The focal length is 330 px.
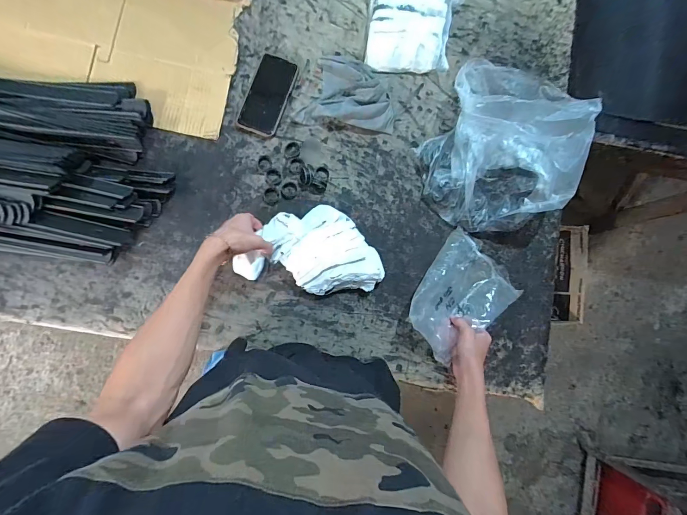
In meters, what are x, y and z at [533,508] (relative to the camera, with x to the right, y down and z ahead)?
(0.837, 1.109, 1.463)

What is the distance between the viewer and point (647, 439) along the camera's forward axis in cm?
154.0

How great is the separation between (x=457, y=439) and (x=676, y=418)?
81.05 inches

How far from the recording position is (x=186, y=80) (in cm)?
66.6

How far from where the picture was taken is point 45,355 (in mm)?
1303

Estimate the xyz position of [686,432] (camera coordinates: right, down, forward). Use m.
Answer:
(1.771, 0.904, 1.711)

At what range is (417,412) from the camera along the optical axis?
4.745ft

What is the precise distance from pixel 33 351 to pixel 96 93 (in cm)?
122.0

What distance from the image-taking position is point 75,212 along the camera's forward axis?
56.7 cm

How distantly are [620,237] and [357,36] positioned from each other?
151.9 cm

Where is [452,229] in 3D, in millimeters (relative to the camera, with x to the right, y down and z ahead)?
(221, -56, 672)

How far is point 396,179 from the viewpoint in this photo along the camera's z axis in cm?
68.0

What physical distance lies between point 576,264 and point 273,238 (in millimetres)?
1046

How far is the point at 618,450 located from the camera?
1.526 metres

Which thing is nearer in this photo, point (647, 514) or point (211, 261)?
point (211, 261)

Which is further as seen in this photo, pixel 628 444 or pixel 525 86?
pixel 628 444

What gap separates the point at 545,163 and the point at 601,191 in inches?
35.70

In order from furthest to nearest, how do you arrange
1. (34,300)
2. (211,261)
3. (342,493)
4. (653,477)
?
(653,477)
(34,300)
(211,261)
(342,493)

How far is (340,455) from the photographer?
252mm

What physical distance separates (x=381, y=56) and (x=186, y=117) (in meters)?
0.410

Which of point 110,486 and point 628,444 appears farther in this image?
point 628,444

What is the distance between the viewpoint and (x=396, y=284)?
0.659 m

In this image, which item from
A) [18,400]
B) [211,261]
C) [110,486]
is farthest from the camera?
[18,400]
